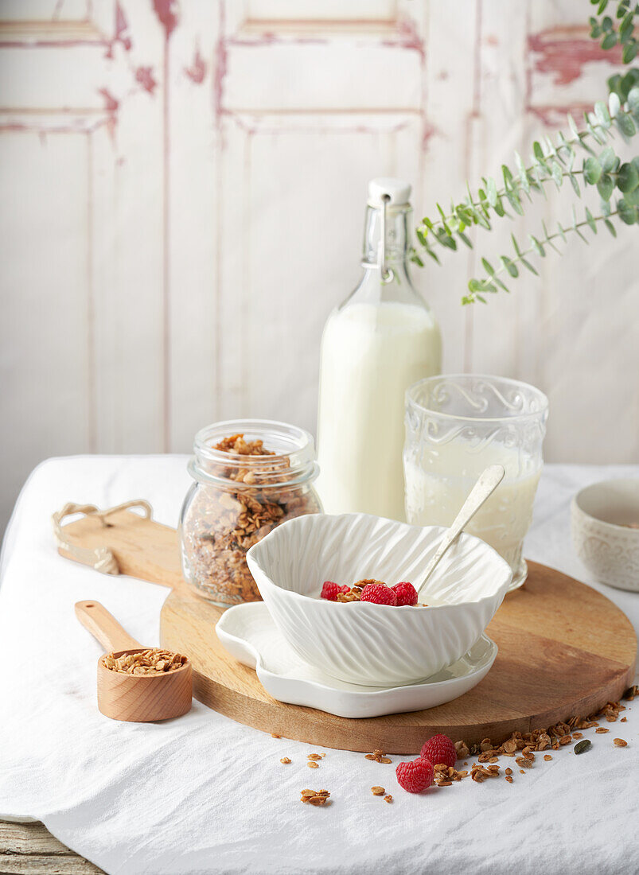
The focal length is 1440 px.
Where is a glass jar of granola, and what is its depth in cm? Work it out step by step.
Pixel: (241, 499)
Edge pixels: (200, 594), (276, 422)
Span in the image = √((276 − 200)² + (594 − 422)²) = 188 px
Real span ≈ 11.8 cm
Distance = focal length × real span ÷ span in the image = 1440 × 11.8 ÷ 188 = 90.4 cm
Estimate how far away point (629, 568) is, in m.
0.969
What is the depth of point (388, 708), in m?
0.782
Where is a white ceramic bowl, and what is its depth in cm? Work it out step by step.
Pixel: (370, 624)
Edge pixels: (255, 579), (493, 611)
Span in the image = √((493 − 255)² + (611 − 579)²) = 240 px
Real span ≈ 13.2 cm
Distance = focal length × real span ÷ span in the image = 1440 × 13.2 ÷ 240 = 79.2 cm
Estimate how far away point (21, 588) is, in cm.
94.9
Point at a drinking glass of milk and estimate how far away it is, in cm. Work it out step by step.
Pixel: (470, 447)
Edge pixels: (457, 374), (512, 587)
Span in the image = √((512 − 457)² + (587 − 374)²) = 220 px
Real span ≈ 14.2 cm
Distance = focal length × real span ÷ span in the image = 1440 × 14.2 ÷ 220 = 92.9 cm
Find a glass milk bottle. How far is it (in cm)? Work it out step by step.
Pixel: (372, 367)
Edge pixels: (356, 509), (395, 181)
Span in the image = √((395 − 356)² + (509 − 181)²) = 330 px
Real span ≈ 22.3 cm
Distance = focal length × real span ÷ span in the image = 1440 × 22.3 ÷ 330 = 97.3 cm
